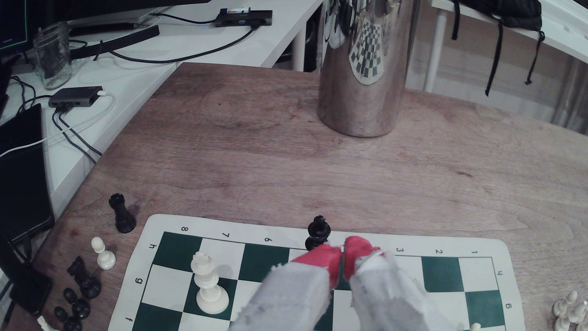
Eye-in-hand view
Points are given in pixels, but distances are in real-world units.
Prompt: How distant is point (371, 154) from point (485, 286)?
Response: 19.5 cm

Prompt: Need depth of point (485, 286) from the camera.
Response: 28.3 cm

Prompt: Guess how far point (166, 242) is from the lens.
Response: 30.0 cm

Prompt: how far away is point (101, 195) from the camera in this shot
Response: 33.4 cm

Prompt: Give me the range from the camera to point (290, 113).
Response: 46.1 cm

Prompt: Checking: how far is point (576, 101) from my camera right now?
Response: 141.3 cm

